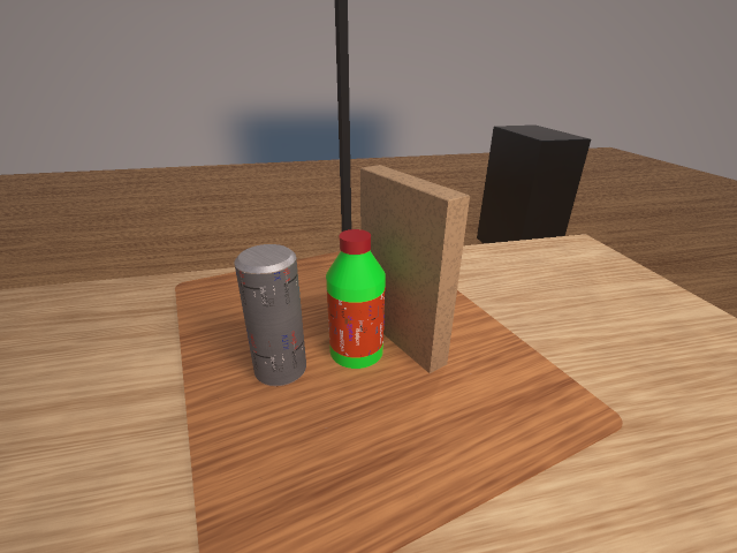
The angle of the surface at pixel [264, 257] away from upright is 90 deg.
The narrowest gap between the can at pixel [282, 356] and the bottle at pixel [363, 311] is 2.8 cm.
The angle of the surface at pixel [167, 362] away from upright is 90 deg.
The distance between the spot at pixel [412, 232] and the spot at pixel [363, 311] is 8.9 cm.
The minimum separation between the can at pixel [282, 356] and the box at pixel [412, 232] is 9.8 cm.
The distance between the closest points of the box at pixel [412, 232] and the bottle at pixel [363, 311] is 1.2 cm.
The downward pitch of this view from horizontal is 29 deg.
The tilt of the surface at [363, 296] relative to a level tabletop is 90 deg.
